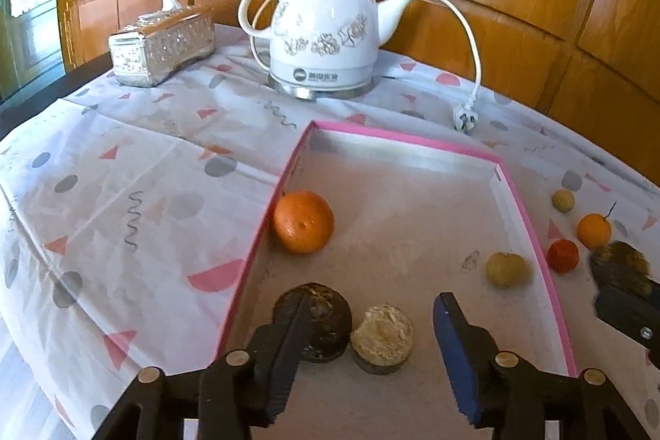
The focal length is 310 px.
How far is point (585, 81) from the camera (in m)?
0.38
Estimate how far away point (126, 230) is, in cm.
18.3
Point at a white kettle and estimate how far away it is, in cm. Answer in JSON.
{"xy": [326, 34], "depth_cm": 31.3}
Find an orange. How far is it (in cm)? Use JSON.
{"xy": [303, 216], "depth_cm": 17.7}
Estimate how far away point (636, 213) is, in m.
0.32
